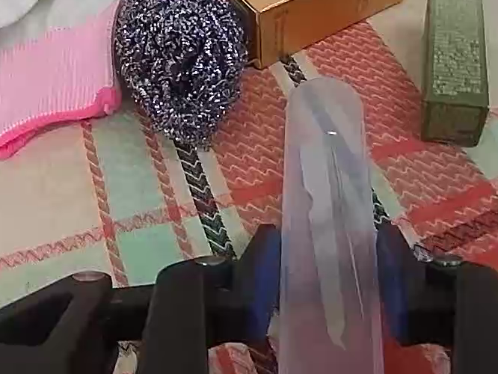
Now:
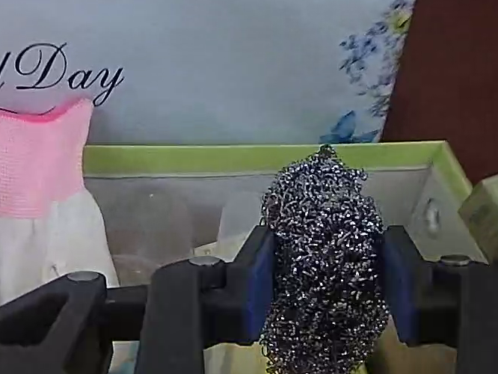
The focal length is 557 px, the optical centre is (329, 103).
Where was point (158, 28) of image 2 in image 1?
out of view
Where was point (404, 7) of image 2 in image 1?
out of view
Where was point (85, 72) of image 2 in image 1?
out of view
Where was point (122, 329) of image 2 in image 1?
on the gripper
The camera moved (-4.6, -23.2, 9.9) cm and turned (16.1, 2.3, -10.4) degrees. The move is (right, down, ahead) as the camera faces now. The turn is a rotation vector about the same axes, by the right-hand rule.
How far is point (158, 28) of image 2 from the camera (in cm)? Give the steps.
Match in image 1: out of view, so can't triangulate
Estimated depth ≈ 25.9 cm
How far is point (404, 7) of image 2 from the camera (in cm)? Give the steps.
Match in image 1: out of view, so can't triangulate
Estimated depth ≈ 30.4 cm
